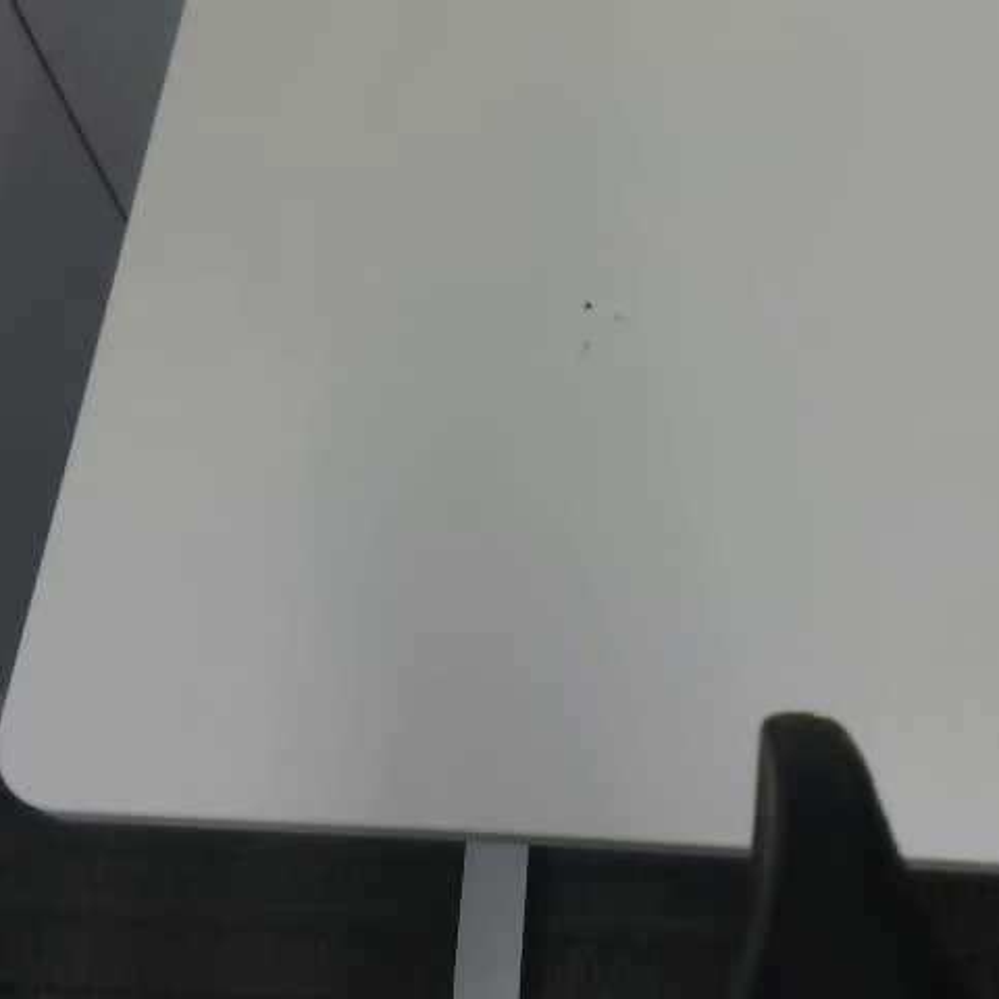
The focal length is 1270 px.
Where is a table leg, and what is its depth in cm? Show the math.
Position in the image: (490, 925)
Opposite edges: (459, 919), (524, 922)
Apparent span = √((524 - 459)² + (922 - 919)²) = 65 px
True span ≈ 6.5 cm
Depth = focal length · true span / apparent span = 1270 · 6.5 / 65 = 127.0 cm
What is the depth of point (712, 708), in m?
0.486
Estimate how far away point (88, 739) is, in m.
0.496
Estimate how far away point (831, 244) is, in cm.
57.4
